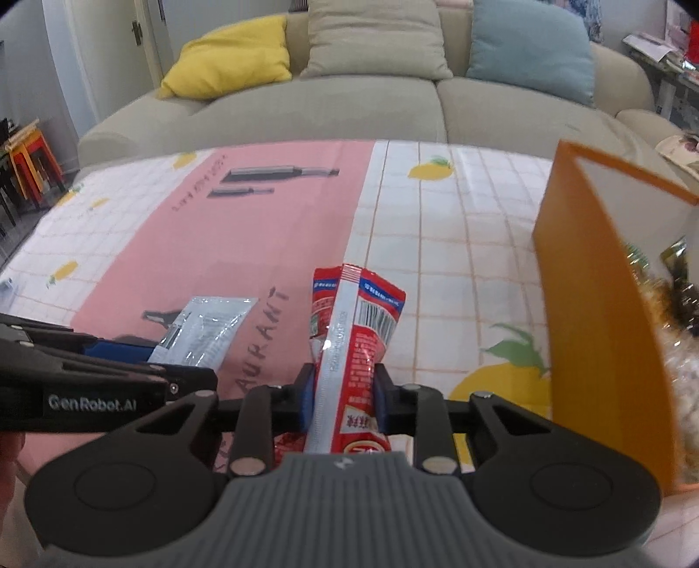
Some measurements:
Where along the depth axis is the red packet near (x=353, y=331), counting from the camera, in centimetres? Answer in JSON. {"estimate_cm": 14.6}
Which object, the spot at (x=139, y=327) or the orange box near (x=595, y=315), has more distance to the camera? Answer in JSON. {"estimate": "spot at (x=139, y=327)"}
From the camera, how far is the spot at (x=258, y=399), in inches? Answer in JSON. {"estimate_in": 3.3}
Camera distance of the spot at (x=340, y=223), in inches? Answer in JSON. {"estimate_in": 13.4}
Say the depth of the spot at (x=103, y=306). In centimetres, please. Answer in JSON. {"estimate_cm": 29.0}
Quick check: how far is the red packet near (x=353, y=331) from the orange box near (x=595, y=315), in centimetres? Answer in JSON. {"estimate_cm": 14.7}
